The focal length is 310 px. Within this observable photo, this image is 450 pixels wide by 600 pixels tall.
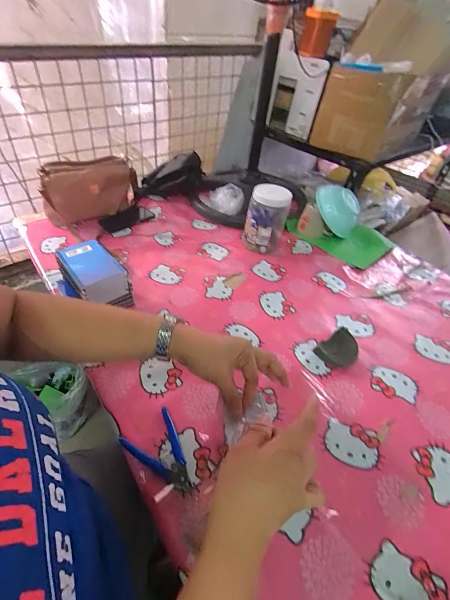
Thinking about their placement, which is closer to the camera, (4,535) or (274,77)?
(4,535)

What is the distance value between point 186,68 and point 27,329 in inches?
38.56

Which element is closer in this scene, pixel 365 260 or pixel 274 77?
pixel 365 260

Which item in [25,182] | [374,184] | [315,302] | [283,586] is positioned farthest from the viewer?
[374,184]

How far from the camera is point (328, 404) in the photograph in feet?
1.768

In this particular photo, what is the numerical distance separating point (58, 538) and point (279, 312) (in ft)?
1.874

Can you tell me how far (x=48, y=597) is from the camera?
156 millimetres

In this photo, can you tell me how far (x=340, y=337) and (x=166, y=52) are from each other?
95.4 cm

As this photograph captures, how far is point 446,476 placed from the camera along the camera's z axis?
0.477m

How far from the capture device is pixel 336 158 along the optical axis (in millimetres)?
1021

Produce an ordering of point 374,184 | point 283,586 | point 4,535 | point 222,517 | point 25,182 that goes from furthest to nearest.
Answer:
point 374,184
point 25,182
point 283,586
point 222,517
point 4,535

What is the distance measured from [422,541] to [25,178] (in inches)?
44.60

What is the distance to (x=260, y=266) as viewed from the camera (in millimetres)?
805

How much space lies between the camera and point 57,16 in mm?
1212

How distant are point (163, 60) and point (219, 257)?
0.630 m

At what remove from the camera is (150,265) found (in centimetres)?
77.2

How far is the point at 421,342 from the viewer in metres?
0.674

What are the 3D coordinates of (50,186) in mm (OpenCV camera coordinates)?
(-465, -299, 775)

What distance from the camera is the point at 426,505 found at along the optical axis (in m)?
0.442

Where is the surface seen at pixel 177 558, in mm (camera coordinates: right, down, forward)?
(-58, 309, 352)

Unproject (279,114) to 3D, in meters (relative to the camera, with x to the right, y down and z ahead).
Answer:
(0.190, -0.680, 1.168)

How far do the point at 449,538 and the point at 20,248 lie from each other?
1138 mm

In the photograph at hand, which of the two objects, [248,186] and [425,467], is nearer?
[425,467]
